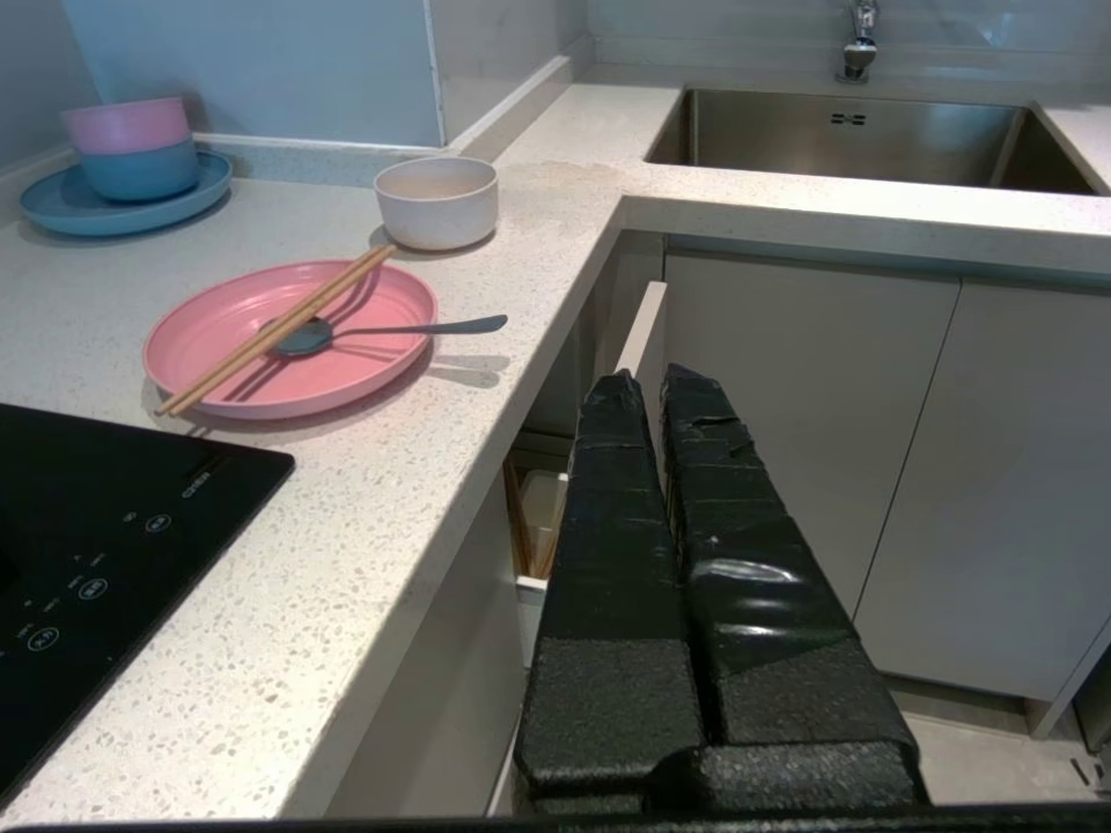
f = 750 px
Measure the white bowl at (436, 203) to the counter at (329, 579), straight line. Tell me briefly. Somewhere around 37.3 centimeters.
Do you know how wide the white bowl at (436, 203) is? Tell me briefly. Something like 10.4 centimeters.
